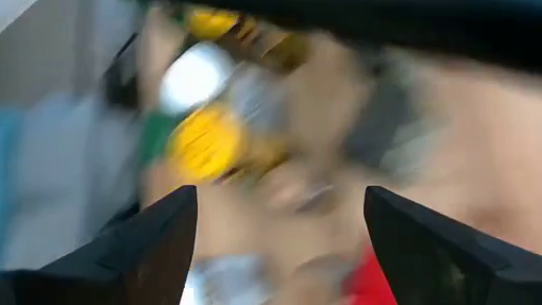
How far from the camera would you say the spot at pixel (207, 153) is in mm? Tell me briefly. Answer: It's roughly 227 mm from the lens.
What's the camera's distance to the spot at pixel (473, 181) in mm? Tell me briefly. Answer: Depth: 240 mm.
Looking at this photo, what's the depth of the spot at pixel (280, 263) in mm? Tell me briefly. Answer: Estimated at 308 mm.
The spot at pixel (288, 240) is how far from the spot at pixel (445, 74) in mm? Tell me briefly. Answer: roughly 182 mm
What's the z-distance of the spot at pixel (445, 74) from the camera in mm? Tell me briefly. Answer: The spot at pixel (445, 74) sits about 259 mm away.
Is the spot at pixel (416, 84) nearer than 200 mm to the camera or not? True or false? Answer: false
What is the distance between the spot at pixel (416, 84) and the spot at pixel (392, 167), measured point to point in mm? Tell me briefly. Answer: Estimated: 66 mm.
